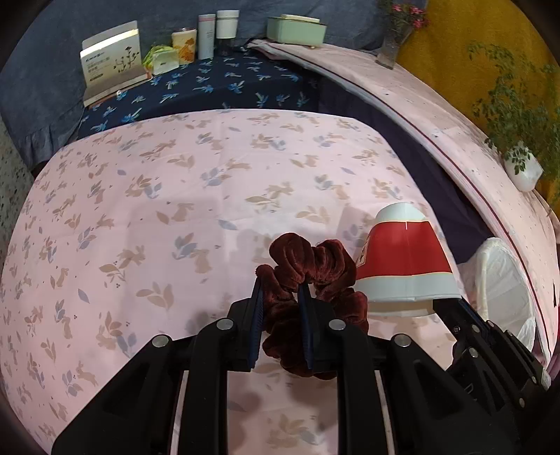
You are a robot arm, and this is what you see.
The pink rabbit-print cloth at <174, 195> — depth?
In this image, the depth of the pink rabbit-print cloth at <174, 195> is roughly 8.1 inches.
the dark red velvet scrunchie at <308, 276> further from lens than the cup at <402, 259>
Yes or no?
No
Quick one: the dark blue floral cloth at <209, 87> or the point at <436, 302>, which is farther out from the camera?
In terms of distance to the camera, between the point at <436, 302> and the dark blue floral cloth at <209, 87> the larger belongs to the dark blue floral cloth at <209, 87>.
